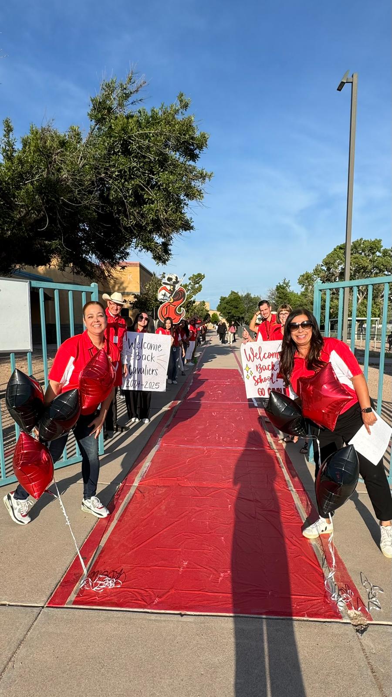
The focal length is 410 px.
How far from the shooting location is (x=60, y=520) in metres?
3.47

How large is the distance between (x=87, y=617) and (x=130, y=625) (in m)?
0.26

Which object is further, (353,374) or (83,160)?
(83,160)

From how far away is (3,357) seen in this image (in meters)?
15.8

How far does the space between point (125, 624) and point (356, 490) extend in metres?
2.68

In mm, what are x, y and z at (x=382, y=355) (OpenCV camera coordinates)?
(1756, 64, 3906)

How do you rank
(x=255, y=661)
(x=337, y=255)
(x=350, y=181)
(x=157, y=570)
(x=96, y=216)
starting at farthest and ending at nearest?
(x=337, y=255), (x=96, y=216), (x=350, y=181), (x=157, y=570), (x=255, y=661)

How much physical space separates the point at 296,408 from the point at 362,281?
167cm

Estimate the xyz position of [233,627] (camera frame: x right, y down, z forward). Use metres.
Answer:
(0.21, 1.55, 2.29)

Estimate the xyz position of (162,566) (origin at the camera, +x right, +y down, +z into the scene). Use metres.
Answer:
(-0.23, 1.51, 2.86)

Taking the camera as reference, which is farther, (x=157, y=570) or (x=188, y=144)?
(x=188, y=144)

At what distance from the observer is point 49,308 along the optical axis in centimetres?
2988

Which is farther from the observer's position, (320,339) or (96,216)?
(96,216)

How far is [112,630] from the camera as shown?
7.43 feet

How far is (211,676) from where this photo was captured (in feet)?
6.52

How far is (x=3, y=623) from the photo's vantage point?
2330mm

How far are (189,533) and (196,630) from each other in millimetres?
1022

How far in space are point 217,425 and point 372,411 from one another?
402 centimetres

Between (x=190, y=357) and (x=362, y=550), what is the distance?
12574mm

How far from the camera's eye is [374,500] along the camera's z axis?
3010mm

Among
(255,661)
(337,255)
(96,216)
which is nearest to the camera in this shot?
(255,661)

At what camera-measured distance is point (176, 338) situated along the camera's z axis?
37.9 ft

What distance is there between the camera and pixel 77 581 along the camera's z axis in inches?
106
